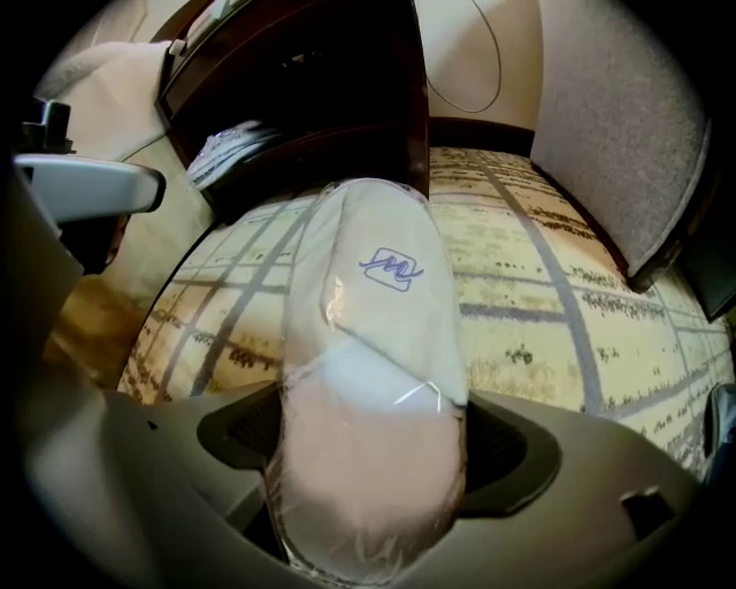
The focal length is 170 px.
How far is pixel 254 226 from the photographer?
0.30m

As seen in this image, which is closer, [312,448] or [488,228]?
[312,448]

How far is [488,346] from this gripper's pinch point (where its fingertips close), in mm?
97

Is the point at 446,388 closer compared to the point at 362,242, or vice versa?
the point at 446,388

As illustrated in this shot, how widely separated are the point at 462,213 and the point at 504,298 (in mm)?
144

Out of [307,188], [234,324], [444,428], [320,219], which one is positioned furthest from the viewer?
[307,188]

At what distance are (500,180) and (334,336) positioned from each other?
442 mm

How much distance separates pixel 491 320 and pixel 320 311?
129 millimetres

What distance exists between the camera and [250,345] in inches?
5.67

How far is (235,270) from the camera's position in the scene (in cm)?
22.4

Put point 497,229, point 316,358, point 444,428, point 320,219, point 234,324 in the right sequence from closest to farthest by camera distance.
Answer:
point 444,428
point 316,358
point 320,219
point 234,324
point 497,229

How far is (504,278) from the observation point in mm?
141

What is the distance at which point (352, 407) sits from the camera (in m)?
0.07

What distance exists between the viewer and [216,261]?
25.9cm

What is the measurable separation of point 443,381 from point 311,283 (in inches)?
3.62

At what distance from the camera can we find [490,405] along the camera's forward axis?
0.07 meters

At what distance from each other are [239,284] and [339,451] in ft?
0.75

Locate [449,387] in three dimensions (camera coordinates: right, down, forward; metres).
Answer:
(0.038, 0.043, 0.074)

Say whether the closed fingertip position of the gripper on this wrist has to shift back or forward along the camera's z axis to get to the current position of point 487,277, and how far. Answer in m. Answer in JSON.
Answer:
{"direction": "forward", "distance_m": 0.039}

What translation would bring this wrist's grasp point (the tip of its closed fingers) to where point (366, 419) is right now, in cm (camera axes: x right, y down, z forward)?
(0.6, 0.2, -3.7)

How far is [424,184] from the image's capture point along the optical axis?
0.22m

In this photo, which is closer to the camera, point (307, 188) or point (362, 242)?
point (362, 242)

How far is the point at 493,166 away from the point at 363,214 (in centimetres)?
47.8

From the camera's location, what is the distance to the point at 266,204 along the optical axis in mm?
369

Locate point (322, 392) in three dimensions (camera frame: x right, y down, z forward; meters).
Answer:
(-0.023, 0.048, 0.080)

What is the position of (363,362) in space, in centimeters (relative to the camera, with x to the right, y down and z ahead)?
(-0.3, 3.1, 8.1)

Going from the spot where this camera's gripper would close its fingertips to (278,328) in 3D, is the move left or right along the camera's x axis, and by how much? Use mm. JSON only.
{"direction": "left", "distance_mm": 77}
